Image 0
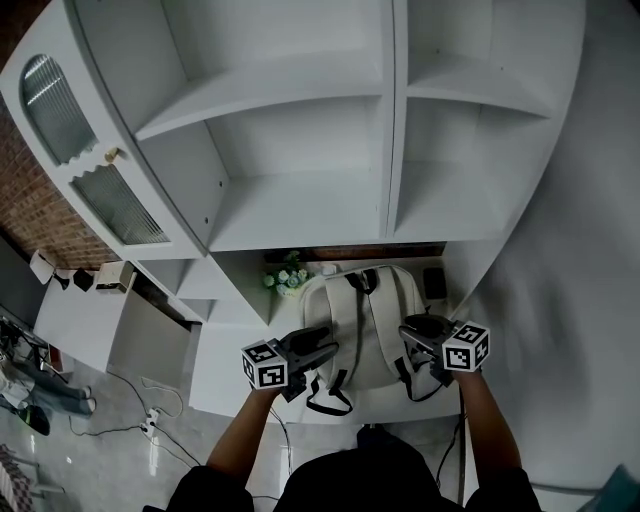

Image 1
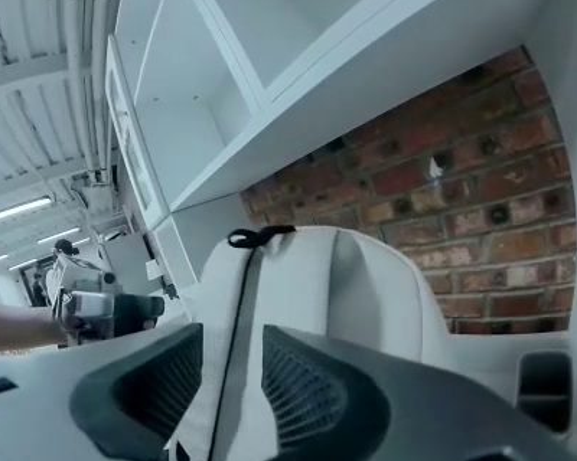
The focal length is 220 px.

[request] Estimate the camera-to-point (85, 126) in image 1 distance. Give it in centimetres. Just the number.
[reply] 130.7
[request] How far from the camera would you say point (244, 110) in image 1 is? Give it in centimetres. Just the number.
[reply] 52.4
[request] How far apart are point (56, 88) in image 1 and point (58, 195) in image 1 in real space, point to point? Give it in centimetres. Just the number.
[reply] 198.8
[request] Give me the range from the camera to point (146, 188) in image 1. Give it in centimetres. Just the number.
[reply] 58.9
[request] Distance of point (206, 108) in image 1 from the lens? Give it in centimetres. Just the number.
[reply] 59.8
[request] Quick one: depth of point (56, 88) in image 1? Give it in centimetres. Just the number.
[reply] 102.8
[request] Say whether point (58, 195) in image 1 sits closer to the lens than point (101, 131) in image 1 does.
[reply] No.
